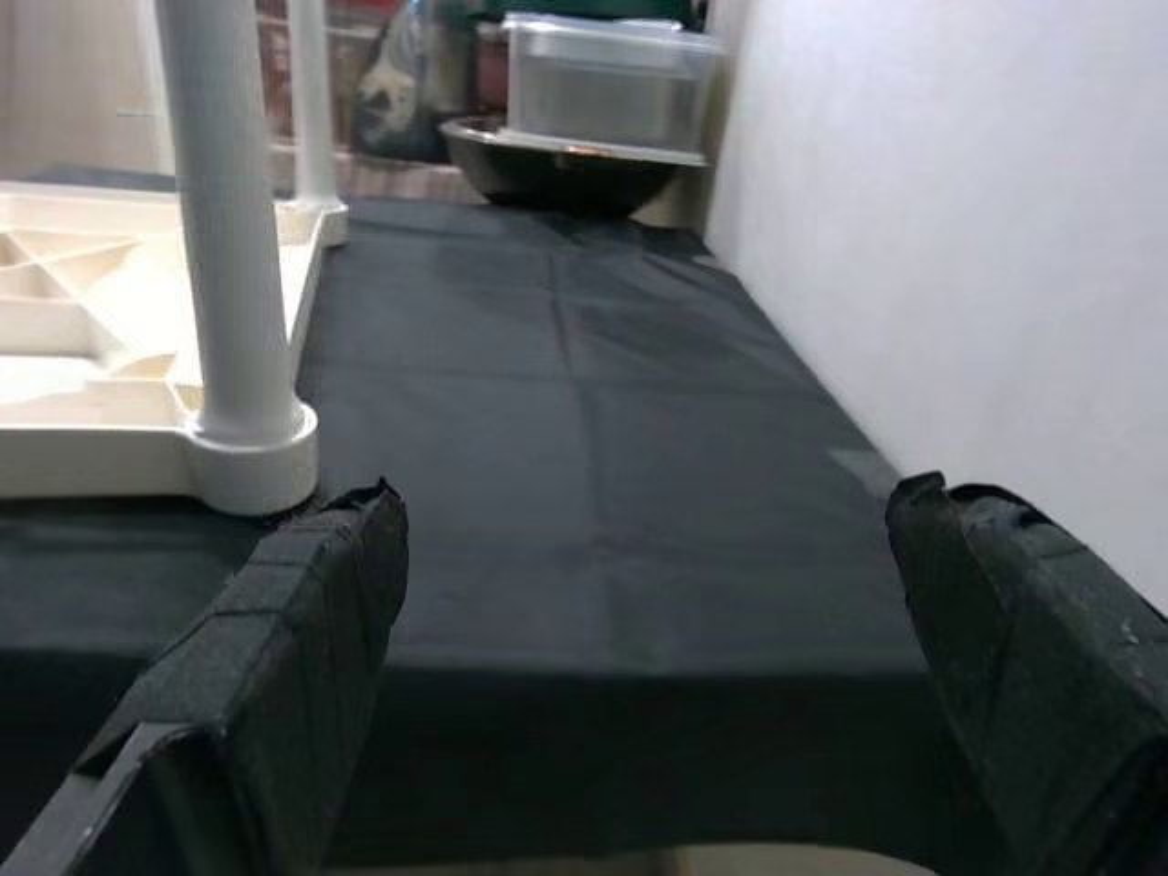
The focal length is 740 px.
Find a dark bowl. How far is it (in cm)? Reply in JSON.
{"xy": [617, 192], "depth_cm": 101.0}
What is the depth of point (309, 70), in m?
0.664
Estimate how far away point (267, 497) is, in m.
0.299
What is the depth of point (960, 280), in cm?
45.0
